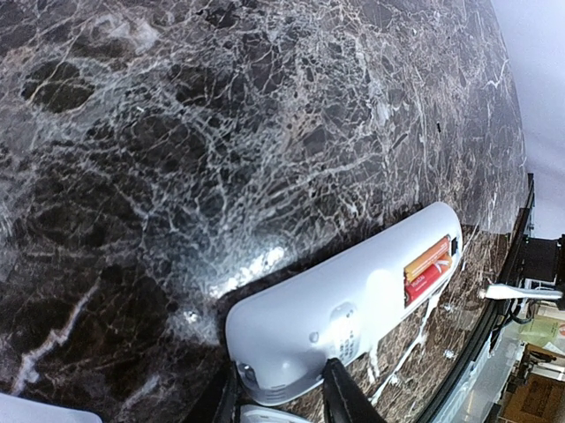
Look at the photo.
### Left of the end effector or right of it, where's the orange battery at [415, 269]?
right

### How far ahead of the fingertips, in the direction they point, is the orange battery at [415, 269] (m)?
about 0.038 m

